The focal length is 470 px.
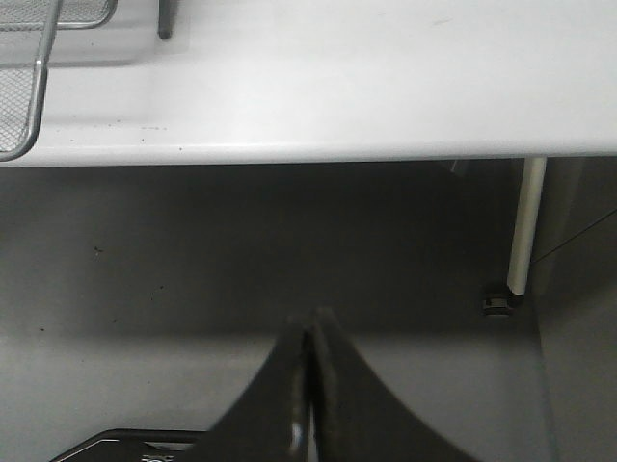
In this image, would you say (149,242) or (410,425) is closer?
(410,425)

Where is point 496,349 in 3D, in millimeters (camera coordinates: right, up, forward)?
(394, -268, 985)

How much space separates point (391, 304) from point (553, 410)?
360 mm

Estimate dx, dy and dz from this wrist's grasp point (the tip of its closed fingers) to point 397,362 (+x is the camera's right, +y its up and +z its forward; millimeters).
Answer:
(189, -265, 876)

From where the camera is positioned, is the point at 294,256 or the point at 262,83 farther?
the point at 294,256

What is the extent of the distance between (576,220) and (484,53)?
43.6 centimetres

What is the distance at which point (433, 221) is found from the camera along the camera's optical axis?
1.082 meters

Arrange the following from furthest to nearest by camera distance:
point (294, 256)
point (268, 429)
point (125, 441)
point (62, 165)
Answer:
point (294, 256)
point (125, 441)
point (62, 165)
point (268, 429)

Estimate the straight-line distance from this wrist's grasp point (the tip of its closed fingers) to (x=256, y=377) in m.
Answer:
0.036

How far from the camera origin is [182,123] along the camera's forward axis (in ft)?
1.297

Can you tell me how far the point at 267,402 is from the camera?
0.074 m

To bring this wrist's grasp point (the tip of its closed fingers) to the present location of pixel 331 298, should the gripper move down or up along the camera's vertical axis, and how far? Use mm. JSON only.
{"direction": "down", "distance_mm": 143}

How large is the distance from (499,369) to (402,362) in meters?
0.194

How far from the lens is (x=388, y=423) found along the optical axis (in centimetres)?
6.7

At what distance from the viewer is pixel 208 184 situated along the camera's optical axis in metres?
1.158

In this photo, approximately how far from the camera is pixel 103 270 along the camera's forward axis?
112.6 cm

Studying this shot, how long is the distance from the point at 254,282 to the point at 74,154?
0.723 meters

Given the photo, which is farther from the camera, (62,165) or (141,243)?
(141,243)

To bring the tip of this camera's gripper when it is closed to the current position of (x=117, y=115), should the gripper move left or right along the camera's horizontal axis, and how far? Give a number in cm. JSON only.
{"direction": "left", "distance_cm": 16.1}

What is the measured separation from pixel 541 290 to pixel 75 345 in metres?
0.992

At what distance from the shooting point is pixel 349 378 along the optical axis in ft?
0.265

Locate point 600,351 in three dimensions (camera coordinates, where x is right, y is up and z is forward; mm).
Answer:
(429, -192, 698)

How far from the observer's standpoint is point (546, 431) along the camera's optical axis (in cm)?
92.4

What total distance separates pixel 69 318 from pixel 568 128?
3.535 ft

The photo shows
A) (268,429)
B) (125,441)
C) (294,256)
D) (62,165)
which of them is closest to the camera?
(268,429)

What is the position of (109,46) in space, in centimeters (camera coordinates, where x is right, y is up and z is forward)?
(-17.4, 15.4, 42.5)

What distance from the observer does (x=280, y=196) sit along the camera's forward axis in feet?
3.707
